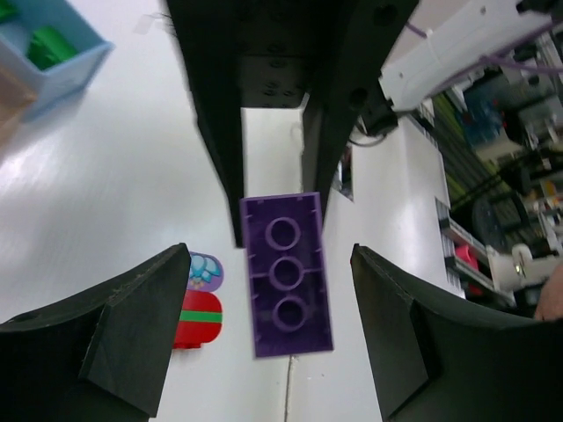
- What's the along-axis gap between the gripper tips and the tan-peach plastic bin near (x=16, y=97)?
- roughly 15.1 cm
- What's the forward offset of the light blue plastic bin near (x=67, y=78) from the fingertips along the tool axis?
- roughly 18.8 cm
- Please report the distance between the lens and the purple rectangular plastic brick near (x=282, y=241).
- roughly 14.5 cm
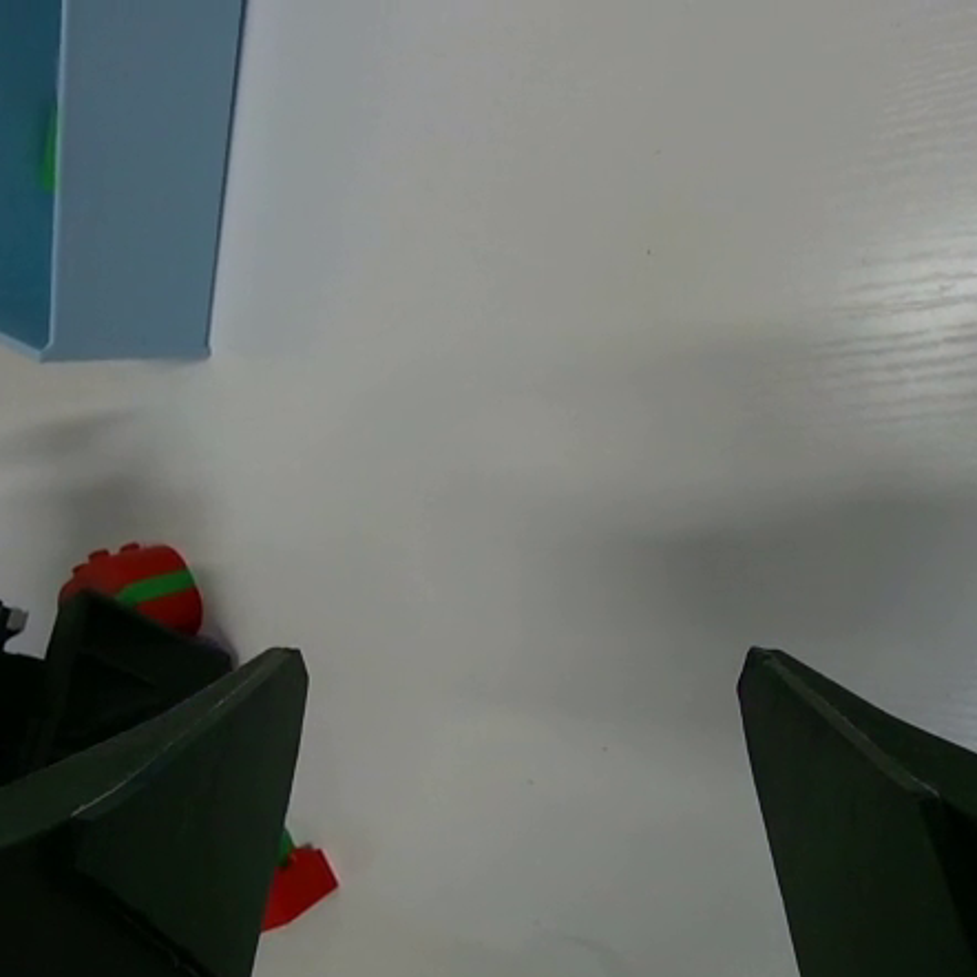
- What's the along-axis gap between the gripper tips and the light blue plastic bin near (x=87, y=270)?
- roughly 19.6 cm
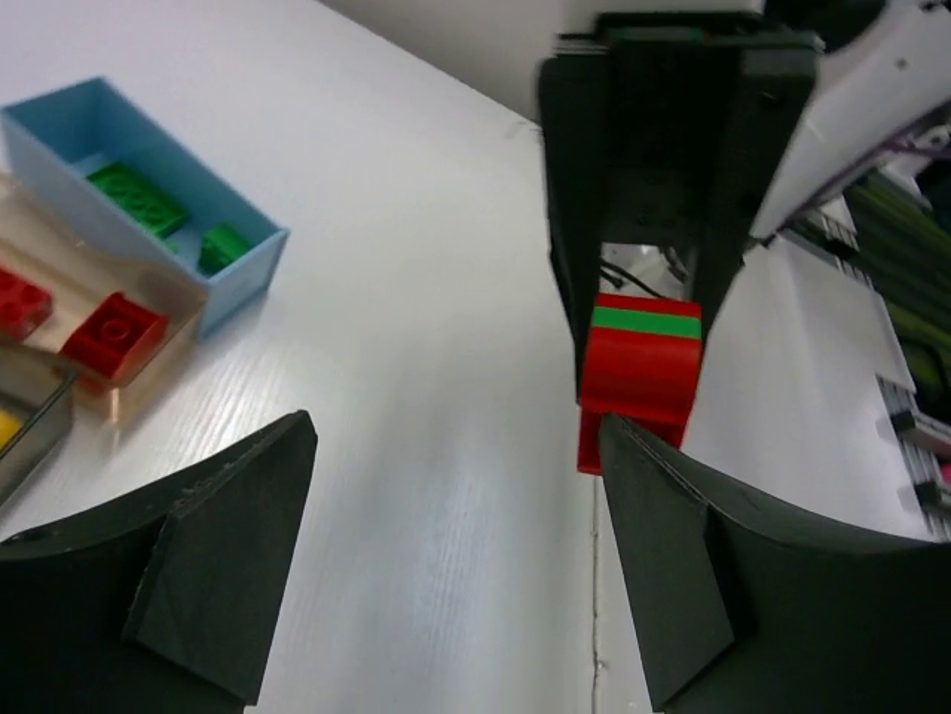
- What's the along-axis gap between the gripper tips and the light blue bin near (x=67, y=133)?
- roughly 29.9 cm
